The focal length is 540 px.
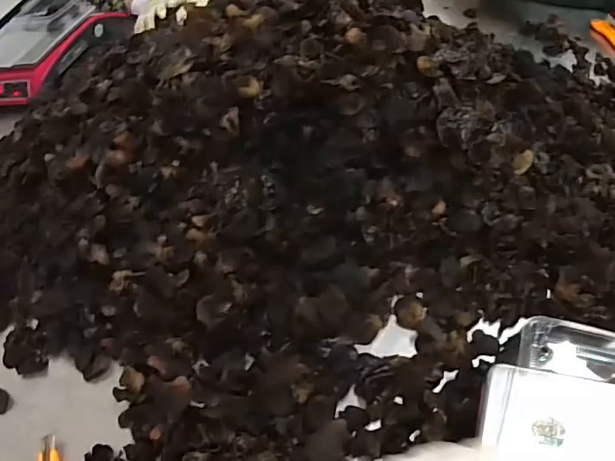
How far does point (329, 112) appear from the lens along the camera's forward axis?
0.621m

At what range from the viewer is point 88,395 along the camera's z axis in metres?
0.569

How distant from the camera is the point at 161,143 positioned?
638 mm

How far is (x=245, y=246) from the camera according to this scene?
62.8 centimetres

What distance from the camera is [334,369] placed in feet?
1.720

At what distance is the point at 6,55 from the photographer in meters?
1.012

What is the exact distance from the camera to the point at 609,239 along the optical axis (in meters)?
0.582
